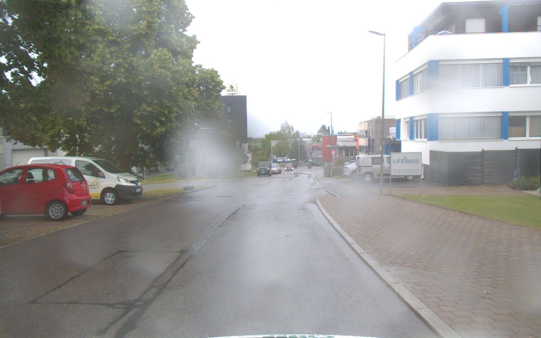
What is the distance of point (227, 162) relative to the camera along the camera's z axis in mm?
47631

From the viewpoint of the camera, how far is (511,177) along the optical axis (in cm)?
2546

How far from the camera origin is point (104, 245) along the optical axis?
340 inches

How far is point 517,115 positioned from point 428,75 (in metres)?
8.36

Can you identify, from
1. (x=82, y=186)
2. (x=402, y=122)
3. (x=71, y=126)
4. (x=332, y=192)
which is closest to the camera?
(x=82, y=186)

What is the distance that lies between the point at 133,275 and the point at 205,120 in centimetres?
1619

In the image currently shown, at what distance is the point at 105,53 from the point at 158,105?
99.2 inches

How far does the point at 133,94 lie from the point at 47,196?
6698 mm

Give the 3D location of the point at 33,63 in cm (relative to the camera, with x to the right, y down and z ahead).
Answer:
(-583, -237, 1101)

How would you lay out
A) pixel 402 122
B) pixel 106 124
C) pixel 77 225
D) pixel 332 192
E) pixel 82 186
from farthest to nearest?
pixel 402 122 → pixel 332 192 → pixel 106 124 → pixel 82 186 → pixel 77 225

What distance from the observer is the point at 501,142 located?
1145 inches

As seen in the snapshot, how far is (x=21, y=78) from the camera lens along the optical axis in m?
10.7

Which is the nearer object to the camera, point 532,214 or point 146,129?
point 532,214

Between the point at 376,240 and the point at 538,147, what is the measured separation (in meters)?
24.8

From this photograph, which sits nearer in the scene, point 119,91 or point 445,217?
point 445,217

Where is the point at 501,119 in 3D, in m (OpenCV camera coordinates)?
(14.53, -2.90, 29.18)

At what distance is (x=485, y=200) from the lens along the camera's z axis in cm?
1801

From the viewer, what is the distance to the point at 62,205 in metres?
12.6

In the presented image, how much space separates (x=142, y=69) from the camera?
54.3 feet

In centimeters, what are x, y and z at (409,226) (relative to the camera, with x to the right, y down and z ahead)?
(316, 135, 1072)

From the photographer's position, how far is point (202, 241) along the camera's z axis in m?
9.13

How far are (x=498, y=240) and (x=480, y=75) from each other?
77.8ft

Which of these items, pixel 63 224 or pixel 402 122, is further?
pixel 402 122
